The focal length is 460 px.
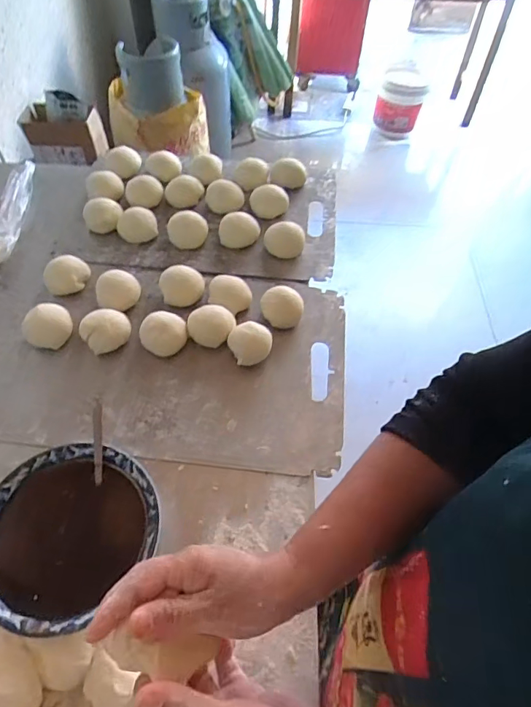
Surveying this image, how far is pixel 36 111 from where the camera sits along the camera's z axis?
1006mm

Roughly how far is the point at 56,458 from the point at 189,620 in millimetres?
270

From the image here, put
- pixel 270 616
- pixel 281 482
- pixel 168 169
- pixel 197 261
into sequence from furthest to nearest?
1. pixel 168 169
2. pixel 197 261
3. pixel 281 482
4. pixel 270 616

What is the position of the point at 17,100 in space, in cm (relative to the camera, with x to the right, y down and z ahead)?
(-69.3, -70.5, 129.3)

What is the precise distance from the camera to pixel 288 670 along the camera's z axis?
1.426ft

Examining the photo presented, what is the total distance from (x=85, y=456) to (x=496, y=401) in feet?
1.335

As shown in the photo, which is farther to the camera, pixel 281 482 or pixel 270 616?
pixel 281 482

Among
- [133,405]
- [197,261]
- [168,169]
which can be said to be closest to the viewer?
[133,405]

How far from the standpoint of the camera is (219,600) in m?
0.302

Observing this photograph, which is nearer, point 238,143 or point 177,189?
point 177,189

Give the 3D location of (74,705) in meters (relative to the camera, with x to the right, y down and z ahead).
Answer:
(-0.172, 0.318, 0.418)

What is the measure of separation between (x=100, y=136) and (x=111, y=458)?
852mm

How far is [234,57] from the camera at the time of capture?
1945mm

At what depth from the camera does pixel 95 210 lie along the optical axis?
76.1cm

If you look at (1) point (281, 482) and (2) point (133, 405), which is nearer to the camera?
(1) point (281, 482)

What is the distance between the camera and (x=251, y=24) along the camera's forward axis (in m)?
1.849

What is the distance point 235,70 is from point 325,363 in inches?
72.38

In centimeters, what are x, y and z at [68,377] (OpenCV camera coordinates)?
(-26.0, 3.1, 61.0)

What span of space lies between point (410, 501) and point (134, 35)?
2104 millimetres

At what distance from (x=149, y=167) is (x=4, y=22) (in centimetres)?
76.0

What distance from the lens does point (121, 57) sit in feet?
4.431

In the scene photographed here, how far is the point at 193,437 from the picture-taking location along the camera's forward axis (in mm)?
564

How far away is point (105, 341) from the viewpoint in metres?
0.612
